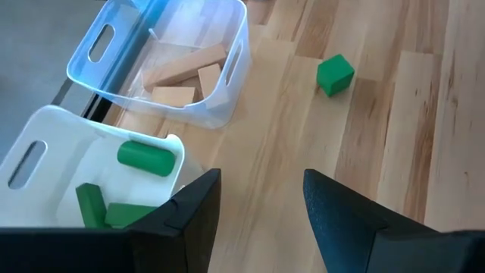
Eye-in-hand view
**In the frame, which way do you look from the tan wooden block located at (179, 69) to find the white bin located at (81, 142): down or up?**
down

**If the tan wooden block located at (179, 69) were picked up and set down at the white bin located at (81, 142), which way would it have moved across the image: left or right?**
left

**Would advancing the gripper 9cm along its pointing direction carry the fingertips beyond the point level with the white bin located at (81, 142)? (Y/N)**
N

